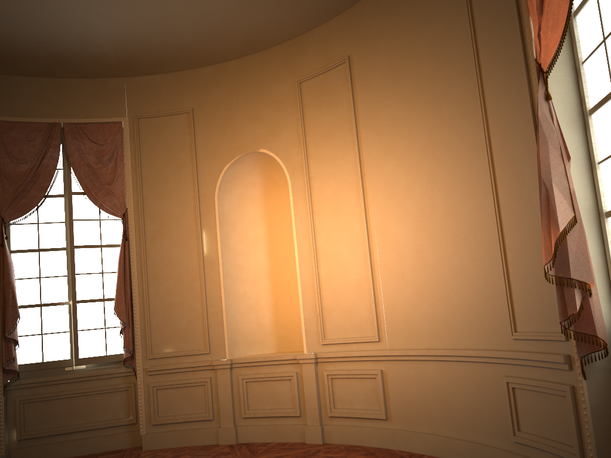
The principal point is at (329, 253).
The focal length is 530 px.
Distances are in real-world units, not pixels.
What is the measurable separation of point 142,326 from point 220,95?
277 cm

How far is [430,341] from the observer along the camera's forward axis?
448 cm

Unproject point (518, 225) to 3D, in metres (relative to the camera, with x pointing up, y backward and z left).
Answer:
(0.19, -3.56, -1.27)

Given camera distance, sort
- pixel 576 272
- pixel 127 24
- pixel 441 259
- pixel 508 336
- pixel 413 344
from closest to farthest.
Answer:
1. pixel 576 272
2. pixel 508 336
3. pixel 441 259
4. pixel 413 344
5. pixel 127 24

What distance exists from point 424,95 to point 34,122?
439cm

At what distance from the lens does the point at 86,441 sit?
5813 millimetres

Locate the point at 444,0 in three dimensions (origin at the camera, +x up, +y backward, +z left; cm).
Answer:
(202, -423, -91)

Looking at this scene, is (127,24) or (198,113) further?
(198,113)

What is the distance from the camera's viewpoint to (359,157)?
5.13 meters

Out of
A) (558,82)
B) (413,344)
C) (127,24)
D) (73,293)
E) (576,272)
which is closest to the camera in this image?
(576,272)

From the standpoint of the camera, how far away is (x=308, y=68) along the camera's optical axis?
561cm

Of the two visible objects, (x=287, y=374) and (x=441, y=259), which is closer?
(x=441, y=259)

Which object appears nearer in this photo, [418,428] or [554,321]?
[554,321]

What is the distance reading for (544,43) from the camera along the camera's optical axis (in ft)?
10.2

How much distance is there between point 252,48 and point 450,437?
4476mm

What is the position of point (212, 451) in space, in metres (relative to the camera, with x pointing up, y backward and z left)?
(-2.01, -5.37, 1.19)

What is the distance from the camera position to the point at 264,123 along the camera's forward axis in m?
5.86

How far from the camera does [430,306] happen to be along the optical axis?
14.7ft

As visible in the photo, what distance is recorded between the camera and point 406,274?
471cm

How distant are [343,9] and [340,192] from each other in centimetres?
183

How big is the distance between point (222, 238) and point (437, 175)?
8.79 feet

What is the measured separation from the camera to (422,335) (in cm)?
457

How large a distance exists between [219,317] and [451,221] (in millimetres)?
2878
